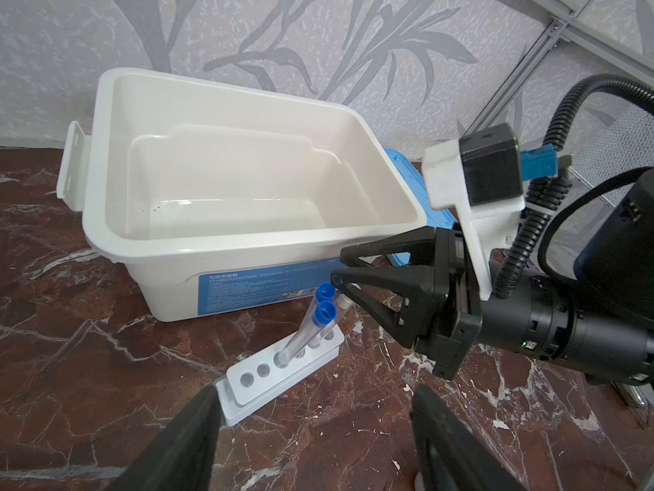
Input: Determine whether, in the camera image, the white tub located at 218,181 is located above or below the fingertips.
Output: above
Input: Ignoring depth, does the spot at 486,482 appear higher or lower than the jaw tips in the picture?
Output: lower
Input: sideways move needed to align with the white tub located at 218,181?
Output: left 14.8 centimeters
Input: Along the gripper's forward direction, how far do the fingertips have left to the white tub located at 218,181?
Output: approx. 36.6 centimeters
